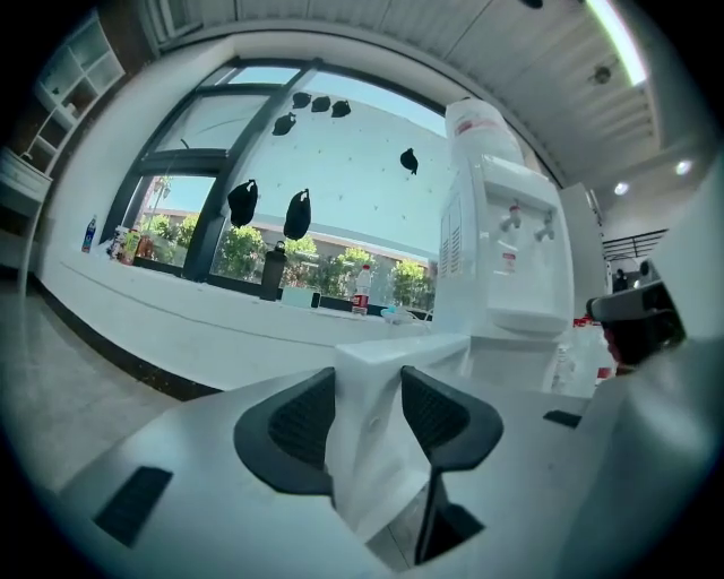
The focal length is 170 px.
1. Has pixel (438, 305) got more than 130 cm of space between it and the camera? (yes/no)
no
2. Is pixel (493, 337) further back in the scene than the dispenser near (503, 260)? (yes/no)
no
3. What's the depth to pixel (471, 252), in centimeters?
32.0 cm
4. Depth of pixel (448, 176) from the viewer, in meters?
1.124 m
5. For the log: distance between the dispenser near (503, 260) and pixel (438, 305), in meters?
0.247 m
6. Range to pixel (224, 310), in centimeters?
40.4 cm
